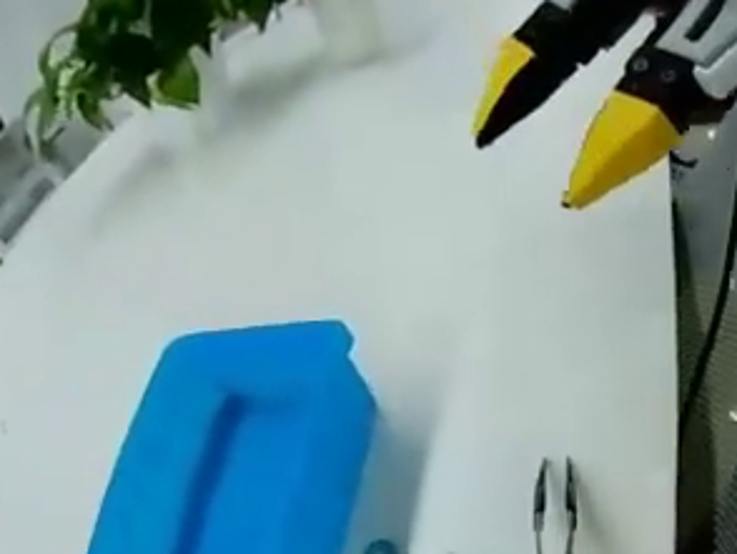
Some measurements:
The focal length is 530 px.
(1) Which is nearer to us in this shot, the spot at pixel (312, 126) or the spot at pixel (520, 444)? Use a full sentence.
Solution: Of the spot at pixel (312, 126) and the spot at pixel (520, 444), the lower depth value goes to the spot at pixel (520, 444).
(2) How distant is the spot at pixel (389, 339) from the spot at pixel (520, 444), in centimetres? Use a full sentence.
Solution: In the real scene, the spot at pixel (520, 444) and the spot at pixel (389, 339) are separated by 10.0 cm, point to point.
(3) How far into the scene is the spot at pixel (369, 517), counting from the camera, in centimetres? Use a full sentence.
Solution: From the viewpoint of this photo, the spot at pixel (369, 517) is 21.7 cm away.
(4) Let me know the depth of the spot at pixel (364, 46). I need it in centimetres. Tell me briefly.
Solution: The depth of the spot at pixel (364, 46) is 65.5 cm.
